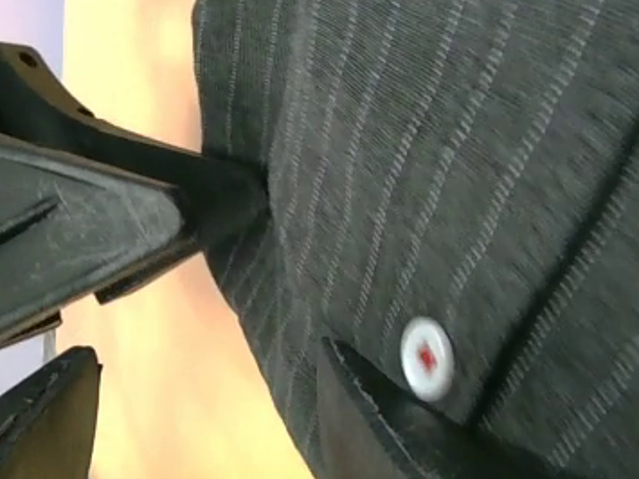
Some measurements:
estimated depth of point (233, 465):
231 mm
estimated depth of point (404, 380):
127 mm
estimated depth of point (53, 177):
171 mm
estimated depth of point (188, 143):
264 mm
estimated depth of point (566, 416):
97 mm
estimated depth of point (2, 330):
174 mm
